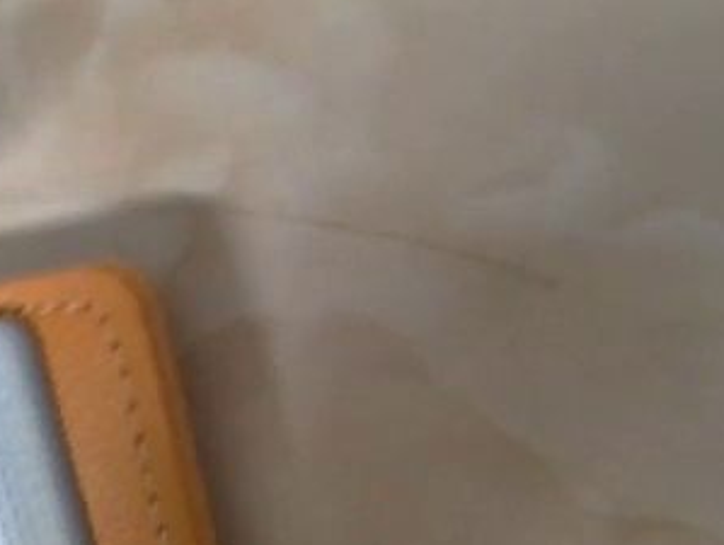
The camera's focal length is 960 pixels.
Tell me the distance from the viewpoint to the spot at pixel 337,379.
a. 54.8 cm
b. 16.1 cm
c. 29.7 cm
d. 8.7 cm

d

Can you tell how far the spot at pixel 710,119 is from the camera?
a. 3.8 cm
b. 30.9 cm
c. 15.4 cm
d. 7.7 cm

d

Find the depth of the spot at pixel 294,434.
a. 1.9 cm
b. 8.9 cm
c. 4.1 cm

b

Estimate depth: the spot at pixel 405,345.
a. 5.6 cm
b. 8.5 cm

b

